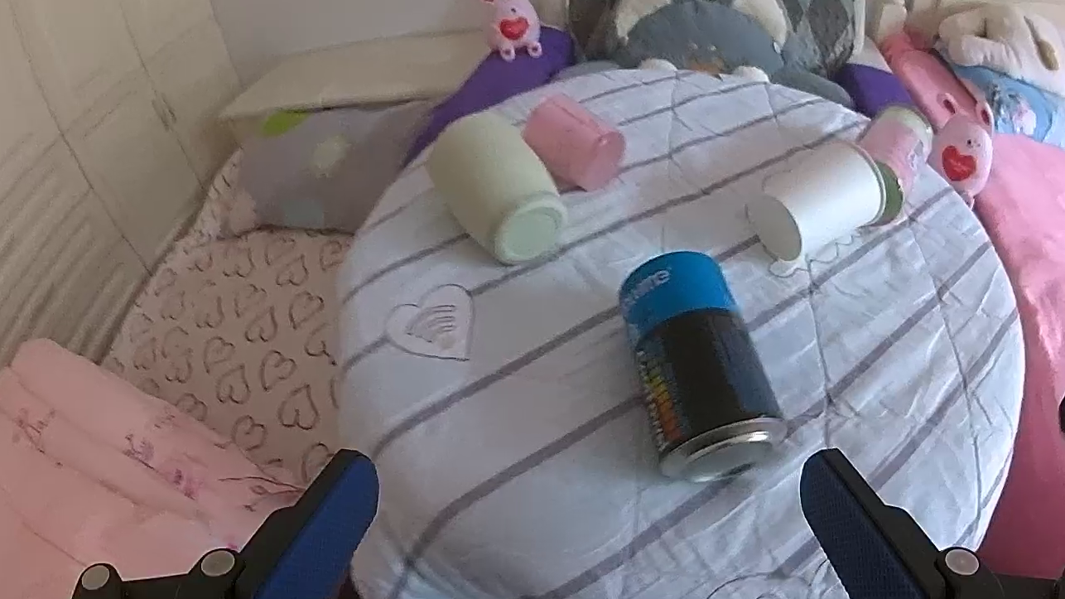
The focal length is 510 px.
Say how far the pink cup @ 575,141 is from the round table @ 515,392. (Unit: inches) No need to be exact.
8 in
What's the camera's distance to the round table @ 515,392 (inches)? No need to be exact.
11 in
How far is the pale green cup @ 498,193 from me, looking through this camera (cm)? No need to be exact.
33 cm
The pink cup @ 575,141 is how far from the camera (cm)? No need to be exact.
38 cm
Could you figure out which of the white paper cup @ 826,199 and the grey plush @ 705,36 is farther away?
the grey plush
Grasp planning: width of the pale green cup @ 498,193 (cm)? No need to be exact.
7 cm
